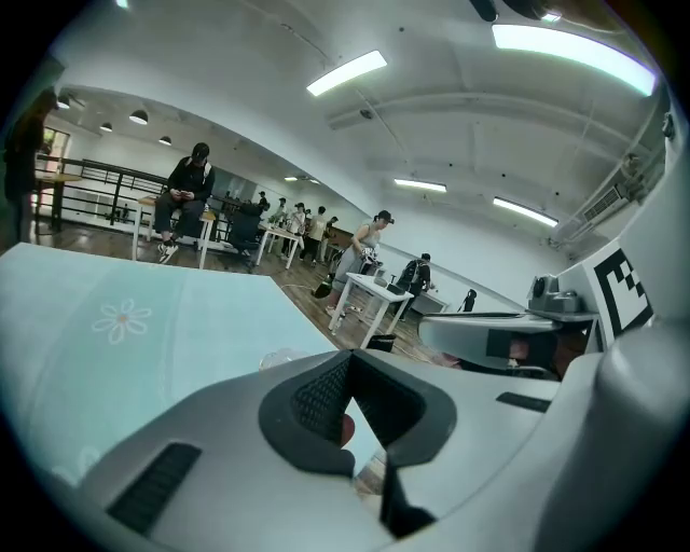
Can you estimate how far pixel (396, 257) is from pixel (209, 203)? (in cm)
I'd say 418.7 centimeters.
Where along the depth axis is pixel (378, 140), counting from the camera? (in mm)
Approximately 2704 millimeters.
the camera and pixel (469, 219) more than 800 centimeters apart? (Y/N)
N
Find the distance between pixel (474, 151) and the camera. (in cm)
Looks like 180.5 centimeters.
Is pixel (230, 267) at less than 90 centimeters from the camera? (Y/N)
N
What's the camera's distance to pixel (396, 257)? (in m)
That's 4.352 meters.
